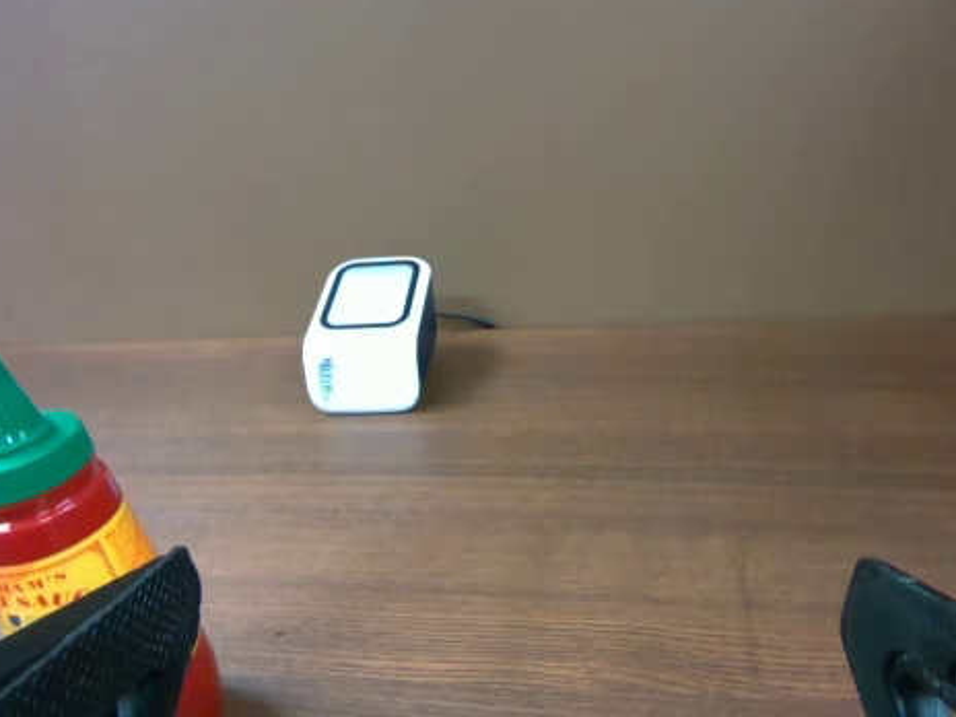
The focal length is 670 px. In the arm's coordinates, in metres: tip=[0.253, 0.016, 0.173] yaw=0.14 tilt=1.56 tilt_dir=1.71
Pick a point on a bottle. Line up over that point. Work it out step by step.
Bottle: pixel (58, 540)
Going straight down, the gripper lands: below the picture
Gap right in the picture: about -0.152 m
Gap up in the picture: about 0.093 m
Picture right, in the arm's axes = (cos(yaw), sin(yaw)) = (cos(0.14), sin(0.14)) = (0.990, 0.140)
Picture up, in the arm's axes = (-sin(yaw), cos(yaw)) = (-0.140, 0.990)
Move = gap right * picture right + gap up * picture up = -0.152 * (0.990, 0.140) + 0.093 * (-0.140, 0.990) = (-0.164, 0.071) m
Target = tip + move = (0.253, 0.016) + (-0.164, 0.071) = (0.089, 0.087) m
Length of the move = sqrt((-0.164)^2 + 0.071^2) = 0.179 m
Lined up to begin with (within 0.02 m)? 0.179 >= 0.02, so no
